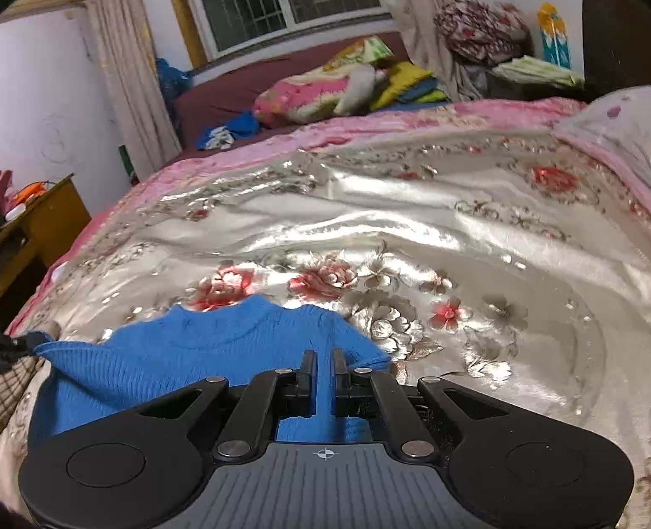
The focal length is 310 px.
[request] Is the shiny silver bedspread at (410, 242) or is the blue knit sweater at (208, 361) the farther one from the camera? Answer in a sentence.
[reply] Checking the shiny silver bedspread at (410, 242) against the blue knit sweater at (208, 361), the farther from the camera turns out to be the shiny silver bedspread.
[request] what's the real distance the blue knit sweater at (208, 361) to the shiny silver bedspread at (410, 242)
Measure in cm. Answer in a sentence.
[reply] The distance separating the blue knit sweater at (208, 361) and the shiny silver bedspread at (410, 242) is roughly 26.5 centimeters.
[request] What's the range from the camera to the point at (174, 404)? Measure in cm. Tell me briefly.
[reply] The point at (174, 404) sits 6.8 centimeters from the camera.
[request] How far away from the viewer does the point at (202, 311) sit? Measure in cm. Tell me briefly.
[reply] The point at (202, 311) sits 36.3 centimeters from the camera.
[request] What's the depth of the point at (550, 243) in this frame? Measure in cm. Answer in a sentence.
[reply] The image puts the point at (550, 243) at a depth of 31.4 centimeters.
